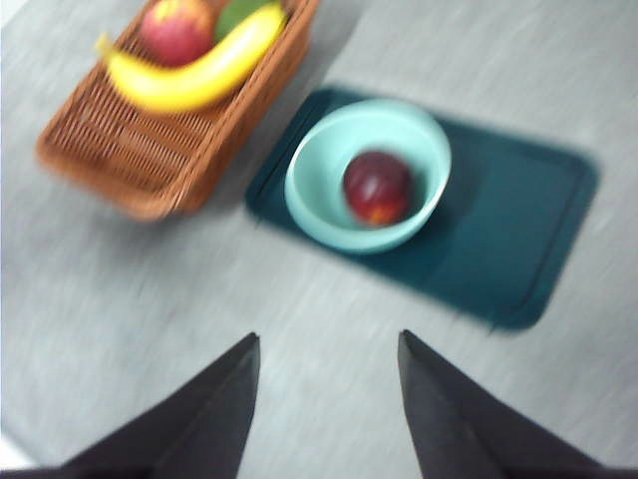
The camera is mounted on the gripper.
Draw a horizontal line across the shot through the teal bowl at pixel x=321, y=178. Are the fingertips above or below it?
below
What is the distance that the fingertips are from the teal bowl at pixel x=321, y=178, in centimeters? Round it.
~27 centimeters
